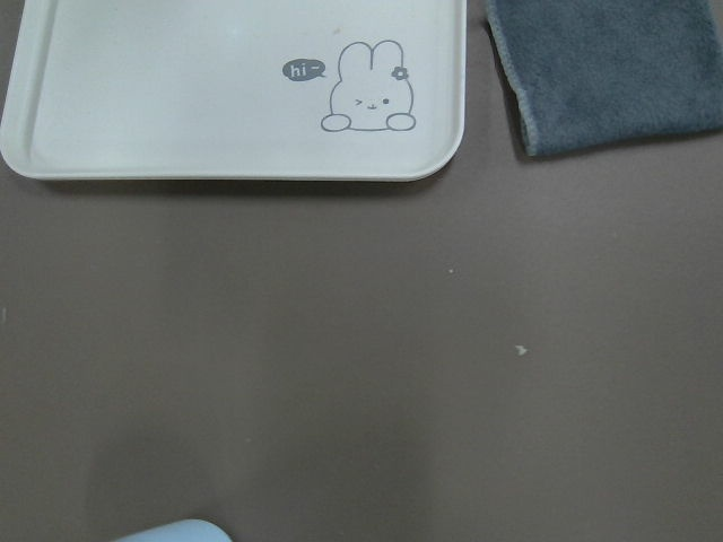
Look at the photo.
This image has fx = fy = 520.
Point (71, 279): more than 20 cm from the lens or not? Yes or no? yes
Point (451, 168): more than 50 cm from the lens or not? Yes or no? no
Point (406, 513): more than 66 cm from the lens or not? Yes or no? no
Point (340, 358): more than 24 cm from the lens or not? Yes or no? yes
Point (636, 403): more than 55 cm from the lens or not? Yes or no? no
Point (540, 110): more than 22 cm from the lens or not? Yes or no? yes
